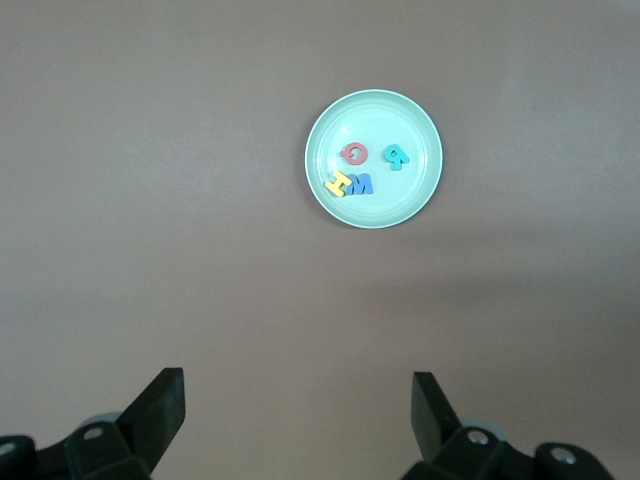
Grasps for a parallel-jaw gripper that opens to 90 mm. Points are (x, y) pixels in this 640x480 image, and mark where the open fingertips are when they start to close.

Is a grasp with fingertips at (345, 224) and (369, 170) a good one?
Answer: Yes

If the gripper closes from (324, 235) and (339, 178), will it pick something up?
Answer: No

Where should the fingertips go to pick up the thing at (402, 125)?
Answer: [[347, 225], [369, 170]]

